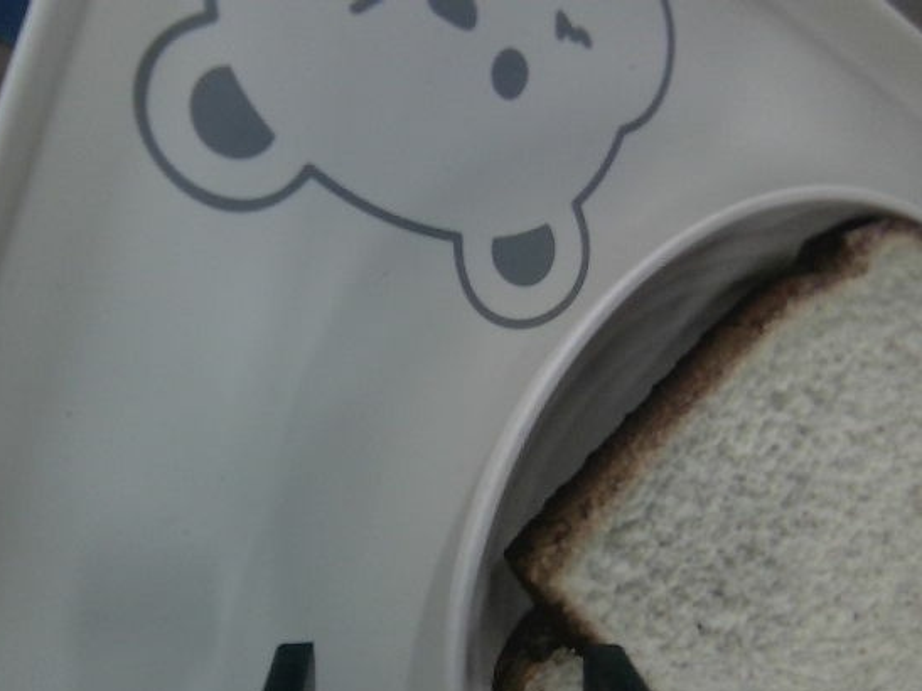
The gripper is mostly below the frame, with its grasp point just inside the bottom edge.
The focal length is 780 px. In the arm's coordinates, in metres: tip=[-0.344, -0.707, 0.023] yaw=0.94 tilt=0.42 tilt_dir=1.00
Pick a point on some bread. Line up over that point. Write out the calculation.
Bread: pixel (787, 506)
Where the gripper would land: (409, 655)
Gap right in the picture ~ 0.069 m
Gap up in the picture ~ 0.034 m
Picture right, in the arm's axes = (cos(yaw), sin(yaw)) = (cos(0.94), sin(0.94)) = (0.590, 0.808)
Picture up, in the arm's axes = (-sin(yaw), cos(yaw)) = (-0.808, 0.590)
Move = gap right * picture right + gap up * picture up = 0.069 * (0.590, 0.808) + 0.034 * (-0.808, 0.590) = (0.013, 0.076) m
Goal = tip + move = (-0.344, -0.707) + (0.013, 0.076) = (-0.331, -0.631) m
Length of the move = sqrt(0.013**2 + 0.076**2) = 0.077 m
Lined up before moving (within 0.02 m)? 0.077 >= 0.02, so no
